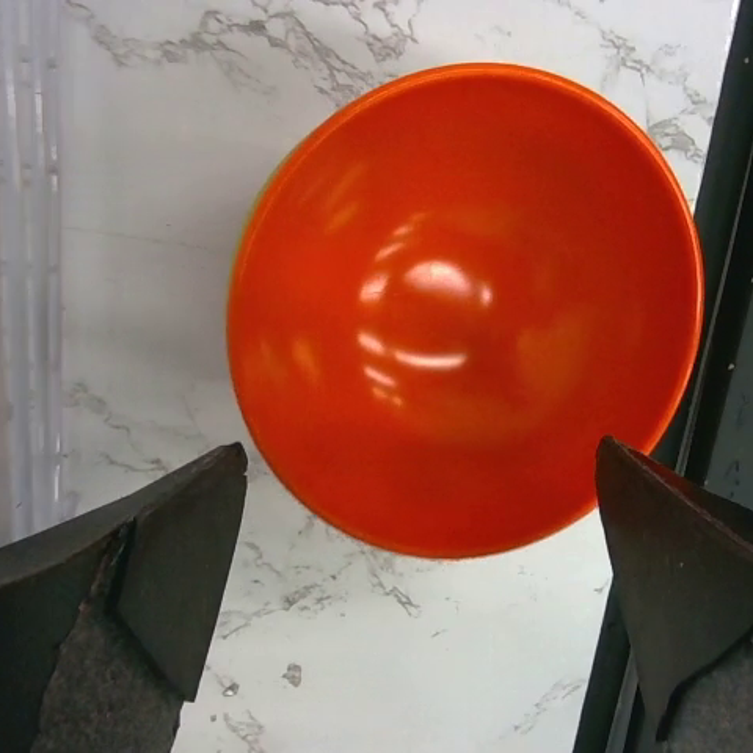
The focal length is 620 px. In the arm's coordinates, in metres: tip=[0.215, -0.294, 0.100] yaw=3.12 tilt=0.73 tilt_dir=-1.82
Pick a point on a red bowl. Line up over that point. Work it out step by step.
Red bowl: at (465, 298)
Where the gripper would land: (402, 429)
Offset right in the image ≈ 0.022 m
Offset up in the image ≈ 0.036 m
Image right, in the arm's axes = (cos(yaw), sin(yaw)) = (cos(3.12), sin(3.12)) = (-1.000, 0.022)
Image up, in the arm's axes = (-sin(yaw), cos(yaw)) = (-0.022, -1.000)
Move = offset right × image right + offset up × image up = 0.022 × (-1.000, 0.022) + 0.036 × (-0.022, -1.000) = (-0.023, -0.036) m
Target = tip + move = (0.215, -0.294) + (-0.023, -0.036) = (0.192, -0.330) m
Length of the move = √((-0.023)² + (-0.036)²) = 0.043 m
Lined up to begin with (within 0.02 m)? 0.043 ≥ 0.02, so no
